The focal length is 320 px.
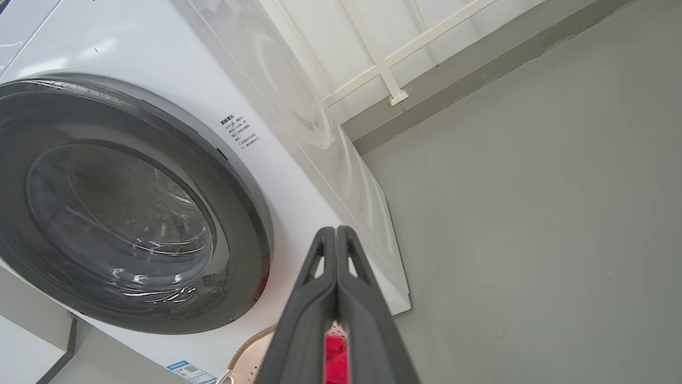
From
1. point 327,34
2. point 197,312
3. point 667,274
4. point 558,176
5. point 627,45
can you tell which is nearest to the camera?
point 667,274

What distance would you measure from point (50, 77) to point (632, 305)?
2.538 feet

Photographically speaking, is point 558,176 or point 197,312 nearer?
point 197,312

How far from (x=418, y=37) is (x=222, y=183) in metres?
0.936

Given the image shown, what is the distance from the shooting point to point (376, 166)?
1.093 metres

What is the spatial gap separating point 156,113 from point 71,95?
93 millimetres

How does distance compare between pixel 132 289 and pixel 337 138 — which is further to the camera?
pixel 337 138

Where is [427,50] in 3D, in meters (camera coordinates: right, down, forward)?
(0.325, -0.540, 1.216)

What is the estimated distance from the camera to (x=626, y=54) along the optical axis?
79.5 cm

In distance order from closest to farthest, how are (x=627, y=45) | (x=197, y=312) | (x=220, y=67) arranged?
(x=220, y=67) → (x=197, y=312) → (x=627, y=45)

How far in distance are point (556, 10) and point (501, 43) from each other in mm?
191

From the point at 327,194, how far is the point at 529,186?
45.5cm

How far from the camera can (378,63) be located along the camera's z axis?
3.627 feet

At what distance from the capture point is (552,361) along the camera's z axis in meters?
0.435

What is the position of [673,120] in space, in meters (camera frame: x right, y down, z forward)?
(0.610, -0.132, 0.586)

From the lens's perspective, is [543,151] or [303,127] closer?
[303,127]

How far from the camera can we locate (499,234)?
2.068ft

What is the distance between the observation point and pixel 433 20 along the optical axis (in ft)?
3.670

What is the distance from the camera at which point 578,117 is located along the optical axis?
0.736m

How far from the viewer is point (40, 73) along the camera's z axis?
35.3 centimetres

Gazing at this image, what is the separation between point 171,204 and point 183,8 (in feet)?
0.947

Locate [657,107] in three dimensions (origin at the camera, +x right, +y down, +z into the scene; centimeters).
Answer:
(62.1, -16.5, 62.9)

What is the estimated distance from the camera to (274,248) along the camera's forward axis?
50.9 centimetres
